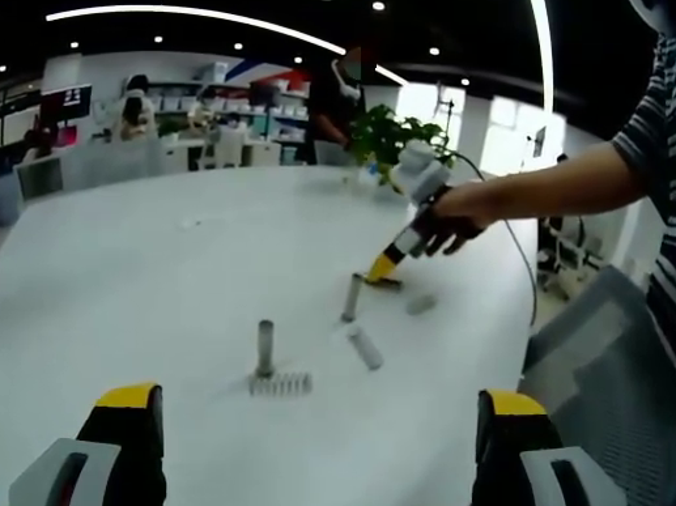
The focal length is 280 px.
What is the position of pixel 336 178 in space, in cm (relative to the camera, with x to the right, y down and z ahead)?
(-0.4, -33.2, 120.3)

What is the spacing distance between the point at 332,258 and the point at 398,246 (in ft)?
0.454

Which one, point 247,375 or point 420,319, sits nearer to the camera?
point 247,375

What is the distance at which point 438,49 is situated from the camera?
3.405 m

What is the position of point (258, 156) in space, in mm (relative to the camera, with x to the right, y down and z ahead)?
(-903, -1117, 2953)

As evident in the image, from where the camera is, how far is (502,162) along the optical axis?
404.4cm

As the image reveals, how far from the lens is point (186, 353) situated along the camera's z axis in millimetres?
220

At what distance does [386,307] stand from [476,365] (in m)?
0.137

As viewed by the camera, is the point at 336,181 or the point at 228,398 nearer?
the point at 228,398

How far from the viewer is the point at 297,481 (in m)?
0.137

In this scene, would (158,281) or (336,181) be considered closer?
(158,281)

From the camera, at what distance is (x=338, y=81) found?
1282 mm

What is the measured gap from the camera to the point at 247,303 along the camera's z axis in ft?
1.017

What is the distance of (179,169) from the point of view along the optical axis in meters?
2.383

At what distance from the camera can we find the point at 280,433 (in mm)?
172

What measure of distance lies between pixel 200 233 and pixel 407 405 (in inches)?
17.41

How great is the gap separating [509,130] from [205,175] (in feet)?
16.086

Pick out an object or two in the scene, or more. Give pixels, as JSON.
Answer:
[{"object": "short sleeve", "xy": [647, 132]}]
